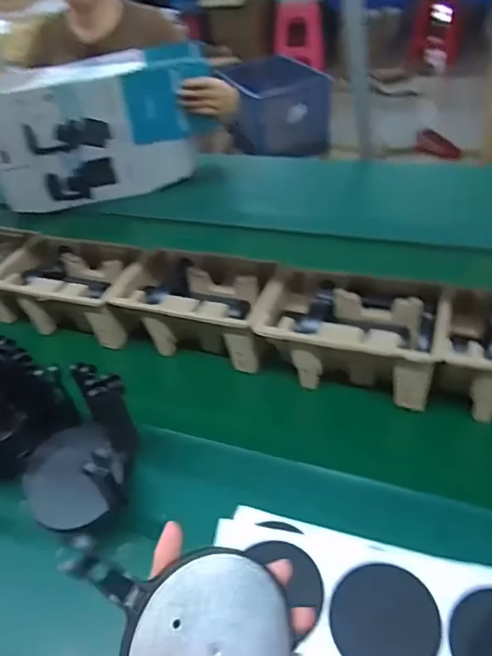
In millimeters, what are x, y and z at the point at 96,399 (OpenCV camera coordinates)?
(-155, 74, 514)

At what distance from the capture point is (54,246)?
0.855 meters

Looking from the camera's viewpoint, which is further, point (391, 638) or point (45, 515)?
point (45, 515)

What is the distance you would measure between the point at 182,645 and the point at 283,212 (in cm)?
133.2

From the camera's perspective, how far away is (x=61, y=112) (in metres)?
1.049

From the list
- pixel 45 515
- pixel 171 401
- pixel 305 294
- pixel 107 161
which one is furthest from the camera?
pixel 107 161

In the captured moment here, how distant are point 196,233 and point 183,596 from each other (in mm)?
1330

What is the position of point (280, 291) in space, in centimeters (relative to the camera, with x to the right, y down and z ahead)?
(4.8, -5.1, 68.9)

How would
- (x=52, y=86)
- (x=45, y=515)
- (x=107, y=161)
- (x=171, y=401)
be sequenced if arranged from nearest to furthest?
(x=45, y=515) < (x=171, y=401) < (x=52, y=86) < (x=107, y=161)

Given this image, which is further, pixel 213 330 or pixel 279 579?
pixel 213 330

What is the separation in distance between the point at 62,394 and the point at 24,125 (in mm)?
712

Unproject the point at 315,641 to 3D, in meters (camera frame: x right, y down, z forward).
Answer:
(0.060, 0.271, 0.428)

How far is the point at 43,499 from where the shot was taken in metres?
0.530

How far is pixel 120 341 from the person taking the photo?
2.590 feet

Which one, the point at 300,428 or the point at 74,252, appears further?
the point at 74,252

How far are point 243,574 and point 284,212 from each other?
1295mm

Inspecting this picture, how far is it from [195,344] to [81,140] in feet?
2.012

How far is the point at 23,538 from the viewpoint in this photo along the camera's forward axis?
590 millimetres

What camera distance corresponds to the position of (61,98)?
1.034m

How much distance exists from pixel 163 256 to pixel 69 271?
0.174m

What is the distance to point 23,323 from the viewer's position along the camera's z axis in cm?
86.9

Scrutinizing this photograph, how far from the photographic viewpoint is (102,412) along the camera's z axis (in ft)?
1.712

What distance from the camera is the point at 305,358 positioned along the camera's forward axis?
644 millimetres
